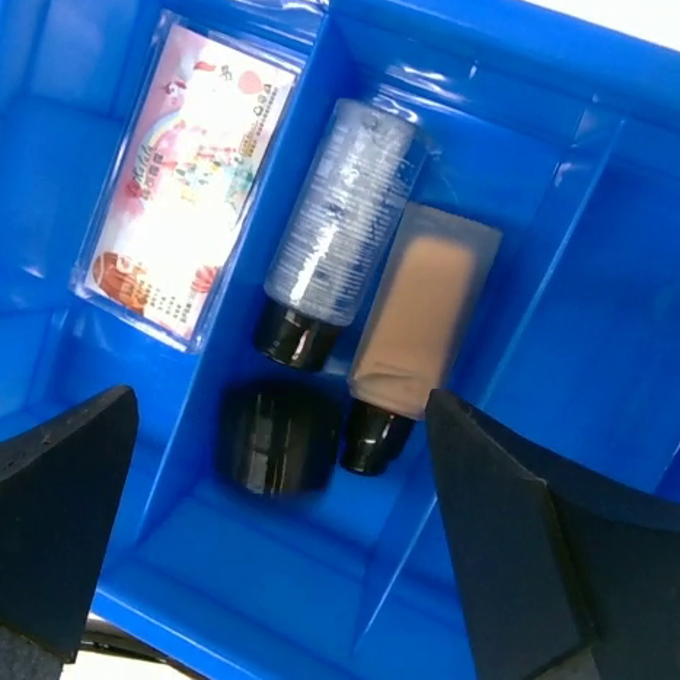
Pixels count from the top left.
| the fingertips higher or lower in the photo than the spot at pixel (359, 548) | higher |
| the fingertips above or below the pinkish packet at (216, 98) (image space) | below |
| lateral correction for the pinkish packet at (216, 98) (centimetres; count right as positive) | -2.6 |
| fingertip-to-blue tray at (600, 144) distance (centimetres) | 11.0 |
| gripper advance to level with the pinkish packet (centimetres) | 11.4 |
